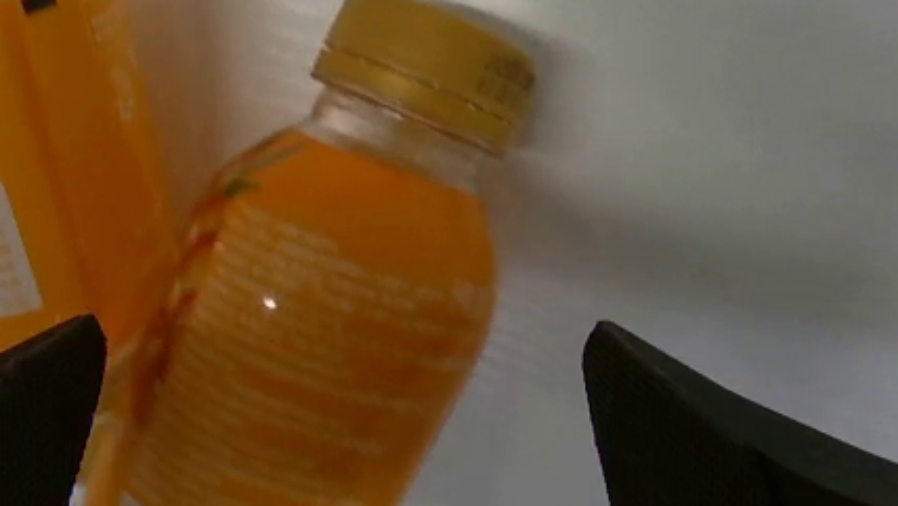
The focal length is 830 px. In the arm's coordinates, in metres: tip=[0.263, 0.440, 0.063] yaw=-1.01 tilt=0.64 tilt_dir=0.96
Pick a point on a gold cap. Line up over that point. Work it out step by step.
Gold cap: pixel (426, 68)
Spot straight below the gripper: (341, 339)
Gap right in the image ≈ 0.012 m
Gap up in the image ≈ 0.048 m
Image right, in the arm's axes = (cos(yaw), sin(yaw)) = (cos(-1.01), sin(-1.01)) = (0.532, -0.847)
Image up, in the arm's axes = (-sin(yaw), cos(yaw)) = (0.847, 0.532)
Move = gap right · image right + gap up · image up = 0.012 · (0.532, -0.847) + 0.048 · (0.847, 0.532) = (0.047, 0.015) m
Goal = tip + move = (0.263, 0.440) + (0.047, 0.015) = (0.310, 0.455) m
Length of the move = √(0.047² + 0.015²) = 0.049 m
Lined up before moving (within 0.02 m)? 0.049 ≥ 0.02, so no
